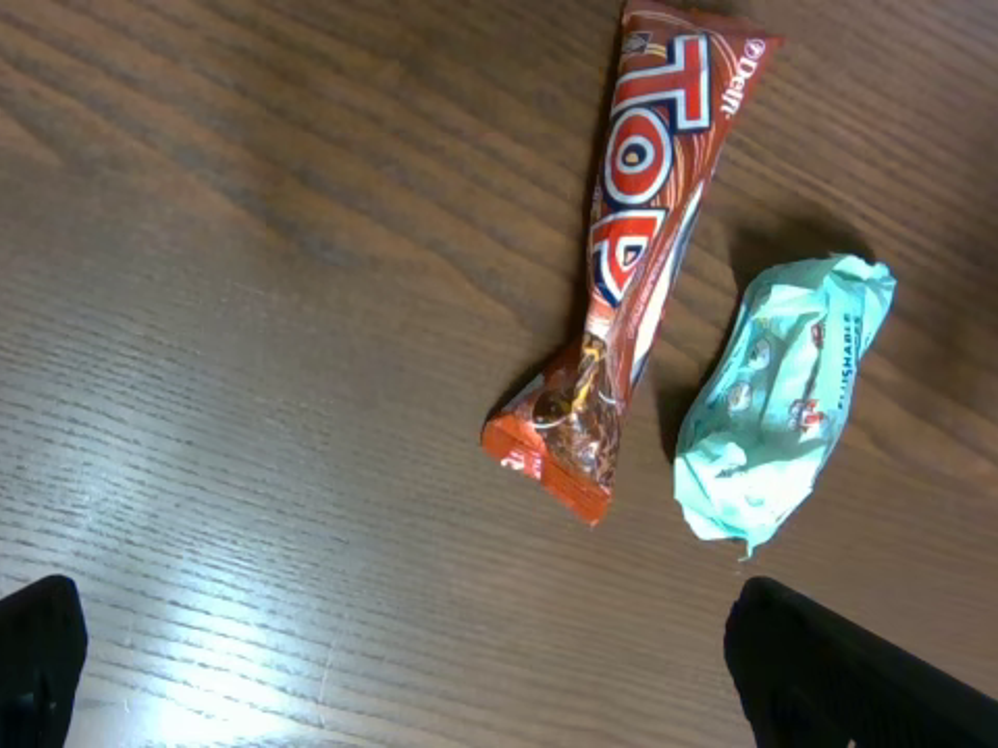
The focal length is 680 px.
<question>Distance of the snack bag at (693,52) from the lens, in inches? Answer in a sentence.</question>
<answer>In camera coordinates, the snack bag at (693,52) has a depth of 8.4in.</answer>
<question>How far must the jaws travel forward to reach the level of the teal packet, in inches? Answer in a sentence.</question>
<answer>The fingertips would draw even with the teal packet after a forward move of 5.5in.</answer>
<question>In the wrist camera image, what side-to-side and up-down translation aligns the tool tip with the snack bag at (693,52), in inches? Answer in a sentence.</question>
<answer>The gripper is lined up with the snack bag at (693,52) once it moves 3.6in to the right and 2.8in up.</answer>
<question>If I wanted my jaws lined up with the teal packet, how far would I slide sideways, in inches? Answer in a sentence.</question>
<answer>Seen from the wrist camera, the teal packet is offset from the fingertips by 5.1in to the right.</answer>
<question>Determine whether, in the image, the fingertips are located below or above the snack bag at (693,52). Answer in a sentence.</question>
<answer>In the image, the fingertips are below the snack bag at (693,52).</answer>
